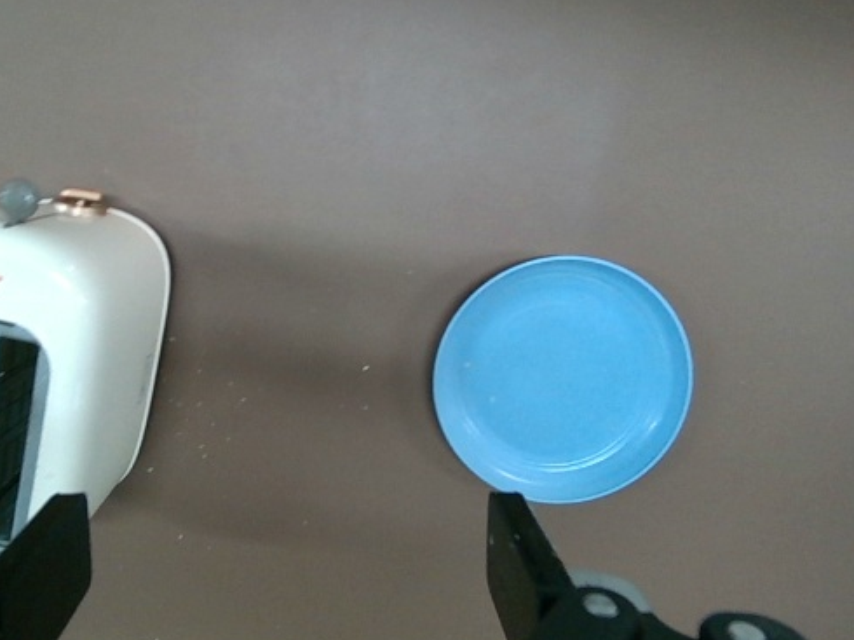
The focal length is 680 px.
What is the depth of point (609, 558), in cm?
56.0
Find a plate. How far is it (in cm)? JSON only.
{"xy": [562, 375], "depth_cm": 53.6}
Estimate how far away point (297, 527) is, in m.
0.56
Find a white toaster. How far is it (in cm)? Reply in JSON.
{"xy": [54, 295], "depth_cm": 37.4}
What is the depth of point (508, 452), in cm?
54.3
